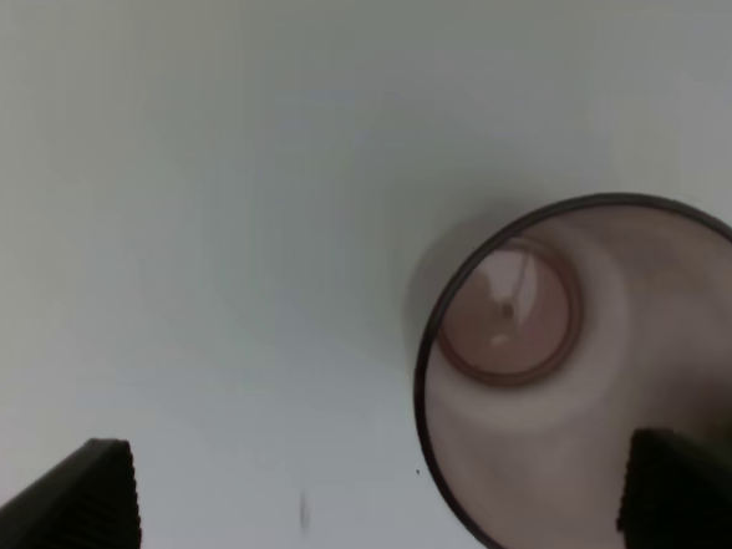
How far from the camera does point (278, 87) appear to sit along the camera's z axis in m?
0.23

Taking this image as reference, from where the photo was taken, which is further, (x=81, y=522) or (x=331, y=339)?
(x=331, y=339)

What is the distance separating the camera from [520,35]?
0.751 feet

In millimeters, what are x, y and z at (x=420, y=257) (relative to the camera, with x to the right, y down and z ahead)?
(17, -5, 235)

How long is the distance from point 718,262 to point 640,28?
74 millimetres

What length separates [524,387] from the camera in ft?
0.78

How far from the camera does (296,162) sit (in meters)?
0.23

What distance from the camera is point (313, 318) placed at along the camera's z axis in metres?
0.24

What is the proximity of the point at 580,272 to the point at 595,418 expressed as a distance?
0.05 metres

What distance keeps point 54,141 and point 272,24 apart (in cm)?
7.6

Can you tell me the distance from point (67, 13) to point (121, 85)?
26mm

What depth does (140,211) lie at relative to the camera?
0.770 ft

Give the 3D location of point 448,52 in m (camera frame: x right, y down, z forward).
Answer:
(0.025, -0.067, 0.230)

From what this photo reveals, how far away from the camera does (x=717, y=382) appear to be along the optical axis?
235 mm

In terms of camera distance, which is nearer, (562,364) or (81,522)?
(81,522)

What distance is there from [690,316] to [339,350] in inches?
4.27

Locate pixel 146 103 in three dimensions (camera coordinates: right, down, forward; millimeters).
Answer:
(-67, -52, 232)

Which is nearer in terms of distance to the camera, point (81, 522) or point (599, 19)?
point (81, 522)

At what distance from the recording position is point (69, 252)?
236 millimetres

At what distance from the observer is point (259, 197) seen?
23.4 cm

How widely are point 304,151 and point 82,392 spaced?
10.4 centimetres
